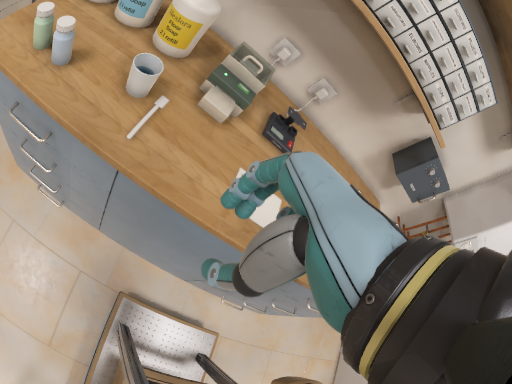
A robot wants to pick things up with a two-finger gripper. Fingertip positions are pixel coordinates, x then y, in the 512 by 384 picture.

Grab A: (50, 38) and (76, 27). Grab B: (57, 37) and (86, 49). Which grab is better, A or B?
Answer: A

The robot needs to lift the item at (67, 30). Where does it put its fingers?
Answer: [[49, 34], [79, 33]]

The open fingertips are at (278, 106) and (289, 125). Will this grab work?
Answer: No

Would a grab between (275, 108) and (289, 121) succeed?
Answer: No

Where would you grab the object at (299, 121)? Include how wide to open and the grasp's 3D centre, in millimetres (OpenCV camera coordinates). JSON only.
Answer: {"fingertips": [[280, 116], [300, 127]], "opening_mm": 90, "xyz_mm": [108, -215, 706]}

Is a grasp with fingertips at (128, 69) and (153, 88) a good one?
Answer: Yes

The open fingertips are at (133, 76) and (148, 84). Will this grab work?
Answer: No

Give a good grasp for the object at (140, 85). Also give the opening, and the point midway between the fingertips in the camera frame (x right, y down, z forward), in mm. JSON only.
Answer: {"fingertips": [[123, 75], [159, 86]], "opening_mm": 82, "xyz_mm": [-234, -226, 408]}

